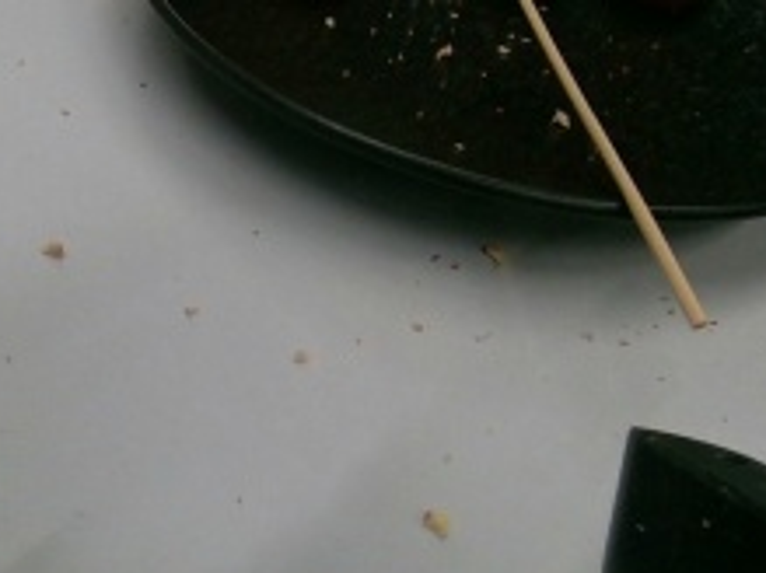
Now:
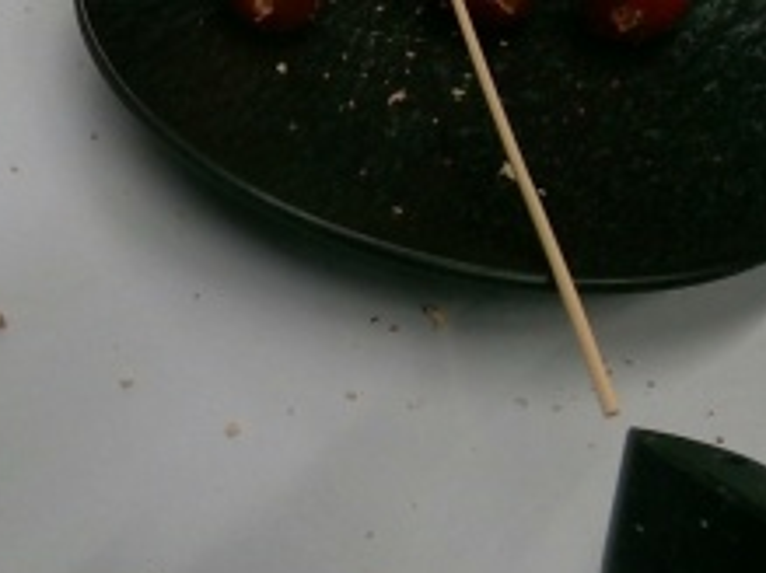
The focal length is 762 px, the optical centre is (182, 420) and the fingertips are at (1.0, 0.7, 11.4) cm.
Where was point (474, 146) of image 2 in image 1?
[524, 97]
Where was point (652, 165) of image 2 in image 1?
[701, 117]
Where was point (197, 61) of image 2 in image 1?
[248, 10]
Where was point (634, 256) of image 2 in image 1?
[699, 190]
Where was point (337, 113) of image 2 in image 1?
[387, 65]
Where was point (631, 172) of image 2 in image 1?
[681, 123]
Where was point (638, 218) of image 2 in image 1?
[696, 160]
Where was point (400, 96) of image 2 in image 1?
[448, 51]
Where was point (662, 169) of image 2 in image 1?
[712, 120]
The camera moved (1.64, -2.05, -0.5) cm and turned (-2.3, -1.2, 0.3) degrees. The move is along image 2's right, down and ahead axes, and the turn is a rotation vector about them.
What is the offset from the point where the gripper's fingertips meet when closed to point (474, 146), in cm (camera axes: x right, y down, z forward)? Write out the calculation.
In image 1: (524, 97)
Lens distortion: small
Without the rotation = (524, 97) rotated by (2.3, 1.2, -0.3) degrees = (548, 55)
Shift in y = 55 − 146 = -91 px
Pixels from centre = 55 − 420 = -365 px
Depth = (focal length × move down − pixels from centre × move ahead) / shift = (762 × (-2.05) − (-365) × (-0.5)) / (-91) = (-1562.1 − 182.5) / (-91) = -1744.6 / (-91) = 19.2 cm
Right of the camera = (x − centre x) × depth / focal length = (474 − 182) × 19.2 / 762 = 7.4 cm
Down from the camera = (y − centre y) × depth / focal length = (146 − 420) × 19.2 / 762 = -6.9 cm
From the fingertips = (right, down, depth) − fingertips = (7.4, -6.9, 19.2) − (1.0, 0.7, 11.4) = (6.4, -7.6, 7.8) cm
Between the fingers? no
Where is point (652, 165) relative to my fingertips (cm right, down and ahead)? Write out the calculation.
In image 1: (701, 117)
Lens distortion: small
Without the rotation = (701, 117) rotated by (2.3, 1.2, -0.3) degrees = (732, 73)
Shift in y = 73 − 165 = -92 px
Pixels from centre = 73 − 420 = -347 px
Depth = (focal length × move down − pixels from centre × move ahead) / shift = (762 × (-2.05) − (-347) × (-0.5)) / (-92) = (-1562.1 − 173.5) / (-92) = -1735.6 / (-92) = 18.9 cm
Right of the camera ≈ 11.8 cm
Down from the camera ≈ -6.4 cm
From the fingertips = (right, down, depth) − fingertips = (11.8, -6.4, 18.9) − (1.0, 0.7, 11.4) = (10.8, -7.1, 7.5) cm
Between the fingers? no
